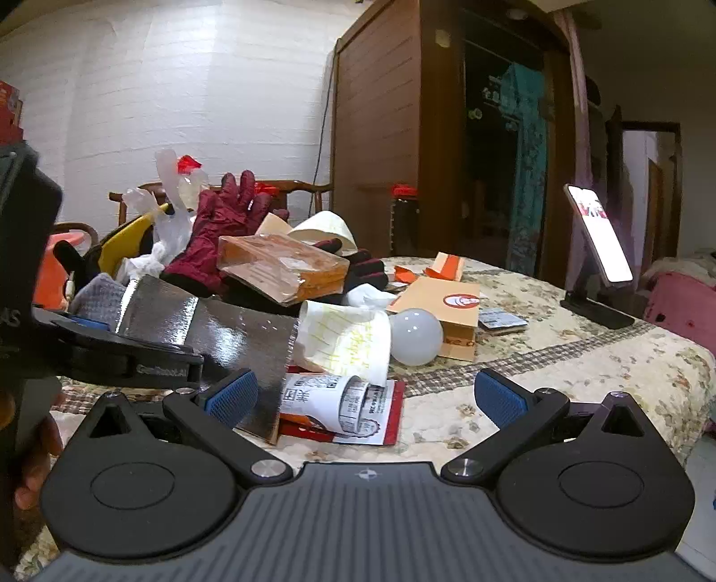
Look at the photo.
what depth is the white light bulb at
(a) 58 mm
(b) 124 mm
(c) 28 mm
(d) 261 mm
d
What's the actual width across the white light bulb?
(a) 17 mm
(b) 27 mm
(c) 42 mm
c
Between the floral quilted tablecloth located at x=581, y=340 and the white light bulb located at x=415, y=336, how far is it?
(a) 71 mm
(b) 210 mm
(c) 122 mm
b
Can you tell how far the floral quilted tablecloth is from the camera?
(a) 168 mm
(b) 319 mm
b
